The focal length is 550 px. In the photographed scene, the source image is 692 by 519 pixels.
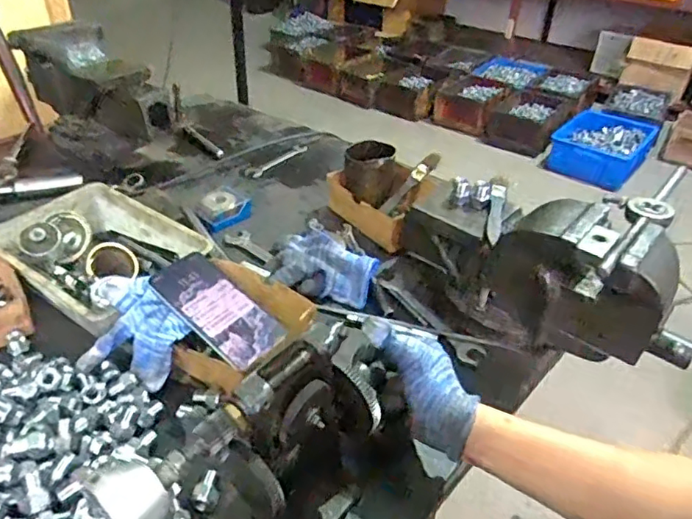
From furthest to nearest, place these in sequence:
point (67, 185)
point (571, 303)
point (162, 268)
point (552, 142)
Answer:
point (552, 142) → point (67, 185) → point (162, 268) → point (571, 303)

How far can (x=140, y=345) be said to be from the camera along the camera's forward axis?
1.876 ft

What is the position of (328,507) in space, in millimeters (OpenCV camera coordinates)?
(-16, 211, 479)

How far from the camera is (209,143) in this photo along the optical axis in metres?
1.030

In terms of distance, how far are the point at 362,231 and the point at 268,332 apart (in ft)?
0.902

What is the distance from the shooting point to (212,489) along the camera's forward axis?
47.3 cm

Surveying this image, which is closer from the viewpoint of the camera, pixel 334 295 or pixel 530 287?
pixel 530 287

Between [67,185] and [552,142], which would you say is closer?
[67,185]

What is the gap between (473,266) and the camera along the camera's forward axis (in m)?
0.661

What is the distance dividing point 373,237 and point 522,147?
1981 millimetres

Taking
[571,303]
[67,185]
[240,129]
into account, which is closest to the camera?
[571,303]

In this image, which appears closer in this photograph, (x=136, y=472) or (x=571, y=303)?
(x=136, y=472)

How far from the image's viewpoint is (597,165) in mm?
2426

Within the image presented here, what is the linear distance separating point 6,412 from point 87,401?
0.074 meters

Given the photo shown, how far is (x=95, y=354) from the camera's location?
0.567 m

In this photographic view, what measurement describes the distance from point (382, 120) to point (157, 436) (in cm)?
255.4

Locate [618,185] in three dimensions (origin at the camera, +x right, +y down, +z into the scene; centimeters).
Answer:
(118.1, -32.6, 242.3)

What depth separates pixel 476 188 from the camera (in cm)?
67.4

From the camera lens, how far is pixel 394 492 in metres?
0.500

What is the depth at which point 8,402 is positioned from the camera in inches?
19.22

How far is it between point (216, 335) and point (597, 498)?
14.62 inches

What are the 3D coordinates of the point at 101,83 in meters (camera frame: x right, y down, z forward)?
(-0.442, -0.318, 0.961)

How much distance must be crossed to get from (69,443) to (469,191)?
19.69 inches
